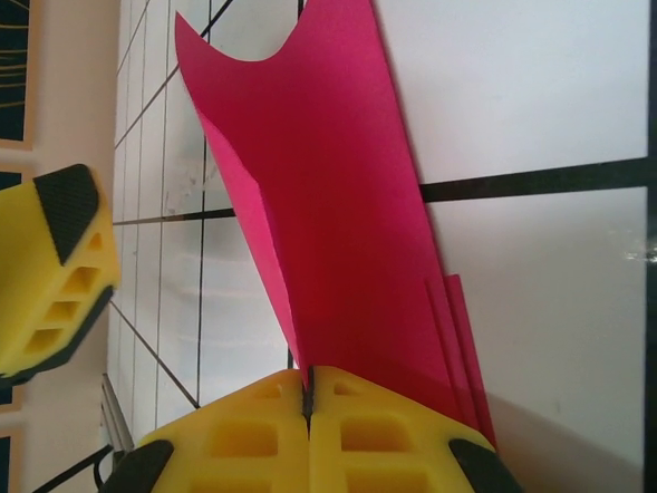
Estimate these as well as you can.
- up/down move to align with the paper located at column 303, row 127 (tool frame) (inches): up: 1.7
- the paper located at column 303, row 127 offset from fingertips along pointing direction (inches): 2.3
